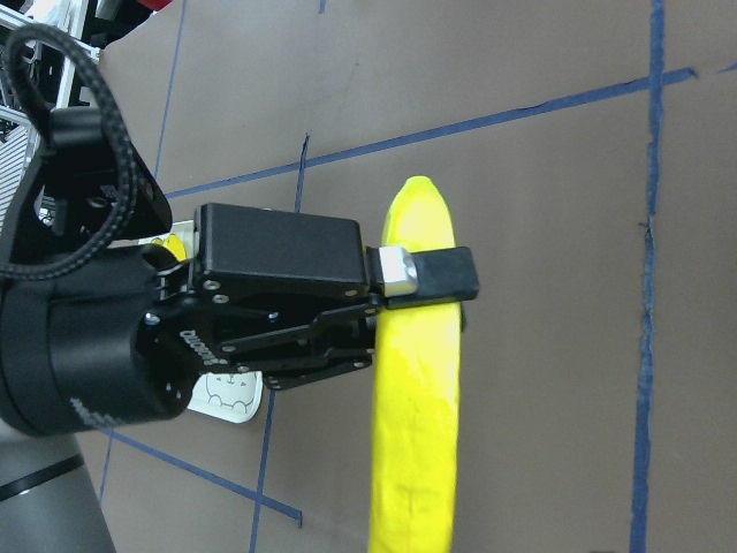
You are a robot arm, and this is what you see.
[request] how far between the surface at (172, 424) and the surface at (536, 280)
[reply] 22.4 in.
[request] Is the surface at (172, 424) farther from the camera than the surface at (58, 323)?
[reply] Yep.
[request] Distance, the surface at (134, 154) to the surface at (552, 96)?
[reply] 14.4 in.
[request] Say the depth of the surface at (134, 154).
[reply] 7.8 in.
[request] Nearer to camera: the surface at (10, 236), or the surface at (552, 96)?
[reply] The surface at (10, 236).
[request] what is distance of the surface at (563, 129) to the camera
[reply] 17.3 in.
